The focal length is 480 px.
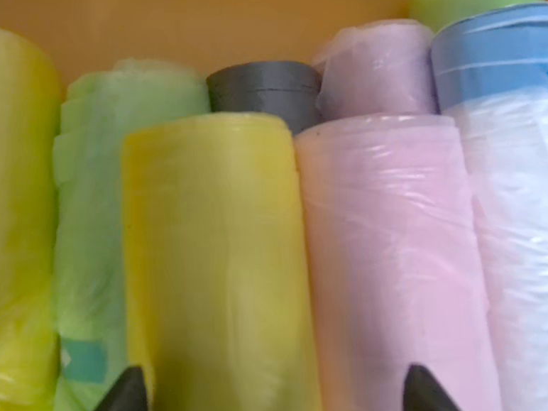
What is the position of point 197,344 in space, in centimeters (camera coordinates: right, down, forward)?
(-1.5, 2.4, 9.9)

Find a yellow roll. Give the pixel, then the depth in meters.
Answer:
(223, 276), 0.099 meters

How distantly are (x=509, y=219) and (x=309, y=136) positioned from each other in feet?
0.193

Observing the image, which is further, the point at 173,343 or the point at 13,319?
the point at 13,319

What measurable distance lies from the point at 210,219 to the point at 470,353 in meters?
0.068

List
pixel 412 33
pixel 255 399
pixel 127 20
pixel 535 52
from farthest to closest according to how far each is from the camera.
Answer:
pixel 127 20, pixel 412 33, pixel 535 52, pixel 255 399

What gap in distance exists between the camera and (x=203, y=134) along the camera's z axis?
0.100 meters

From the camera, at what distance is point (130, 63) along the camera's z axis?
0.133 meters

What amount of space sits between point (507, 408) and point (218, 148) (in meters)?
0.097

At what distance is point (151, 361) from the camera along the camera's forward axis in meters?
0.103

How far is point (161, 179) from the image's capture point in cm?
10.2

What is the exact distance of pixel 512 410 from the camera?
130 millimetres

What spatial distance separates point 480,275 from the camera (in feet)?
0.404

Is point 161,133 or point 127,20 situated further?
point 127,20

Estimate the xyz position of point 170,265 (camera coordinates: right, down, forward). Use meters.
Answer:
(-0.021, 0.011, 0.101)

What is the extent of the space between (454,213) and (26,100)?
12.3 cm

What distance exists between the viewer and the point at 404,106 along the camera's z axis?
14.4 centimetres

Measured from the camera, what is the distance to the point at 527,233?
0.128 metres
